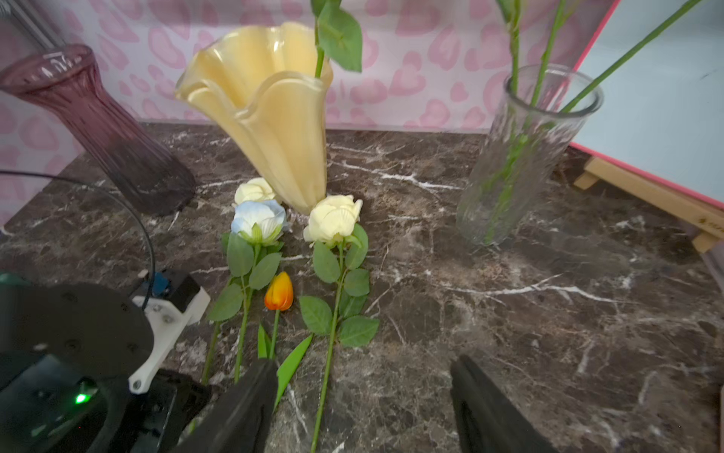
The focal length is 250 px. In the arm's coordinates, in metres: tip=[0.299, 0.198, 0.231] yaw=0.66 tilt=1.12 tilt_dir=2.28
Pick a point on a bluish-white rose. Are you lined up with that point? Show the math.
Bluish-white rose: at (260, 219)
Spot straight below the gripper: (379, 412)
Offset right in the image ≈ -0.153 m
Offset up in the image ≈ 0.198 m
Image right, in the arm's axes = (cos(yaw), sin(yaw)) = (cos(0.66), sin(0.66)) = (0.790, 0.613)
Image up, in the arm's axes = (-sin(yaw), cos(yaw)) = (-0.613, 0.790)
Move = offset right × image right + offset up × image up = -0.153 × (0.790, 0.613) + 0.198 × (-0.613, 0.790) = (-0.242, 0.063) m
New position = tip + move = (0.299, 0.198) + (-0.242, 0.063) = (0.057, 0.261) m
Length of the move = √((-0.242)² + 0.063²) = 0.250 m
Lined up (within 0.02 m)? 0.250 ≥ 0.02, so no
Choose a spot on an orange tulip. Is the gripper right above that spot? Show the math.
Orange tulip: at (280, 293)
Spot straight below the gripper: (379, 412)
Offset right in the image ≈ -0.119 m
Offset up in the image ≈ 0.113 m
Image right, in the arm's axes = (cos(yaw), sin(yaw)) = (cos(0.66), sin(0.66)) = (0.790, 0.613)
Image up, in the arm's axes = (-sin(yaw), cos(yaw)) = (-0.613, 0.790)
Move = offset right × image right + offset up × image up = -0.119 × (0.790, 0.613) + 0.113 × (-0.613, 0.790) = (-0.163, 0.016) m
New position = tip + move = (0.299, 0.198) + (-0.163, 0.016) = (0.136, 0.214) m
Length of the move = √((-0.163)² + 0.016²) = 0.164 m
Lined up (within 0.02 m)? 0.164 ≥ 0.02, so no
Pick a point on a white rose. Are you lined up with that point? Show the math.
White rose: at (335, 213)
Spot straight below the gripper: (379, 412)
Offset right in the image ≈ -0.050 m
Offset up in the image ≈ 0.208 m
Image right, in the arm's axes = (cos(yaw), sin(yaw)) = (cos(0.66), sin(0.66)) = (0.790, 0.613)
Image up, in the arm's axes = (-sin(yaw), cos(yaw)) = (-0.613, 0.790)
Move = offset right × image right + offset up × image up = -0.050 × (0.790, 0.613) + 0.208 × (-0.613, 0.790) = (-0.167, 0.134) m
New position = tip + move = (0.299, 0.198) + (-0.167, 0.134) = (0.132, 0.332) m
Length of the move = √((-0.167)² + 0.134²) = 0.214 m
Lined up (within 0.02 m)? 0.214 ≥ 0.02, so no
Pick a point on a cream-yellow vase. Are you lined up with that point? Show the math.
Cream-yellow vase: at (247, 80)
Spot straight below the gripper: (379, 412)
Offset right in the image ≈ -0.130 m
Offset up in the image ≈ 0.273 m
Image right, in the arm's axes = (cos(yaw), sin(yaw)) = (cos(0.66), sin(0.66)) = (0.790, 0.613)
Image up, in the arm's axes = (-sin(yaw), cos(yaw)) = (-0.613, 0.790)
Move = offset right × image right + offset up × image up = -0.130 × (0.790, 0.613) + 0.273 × (-0.613, 0.790) = (-0.270, 0.136) m
New position = tip + move = (0.299, 0.198) + (-0.270, 0.136) = (0.029, 0.334) m
Length of the move = √((-0.270)² + 0.136²) = 0.302 m
Lined up (within 0.02 m)? 0.302 ≥ 0.02, so no
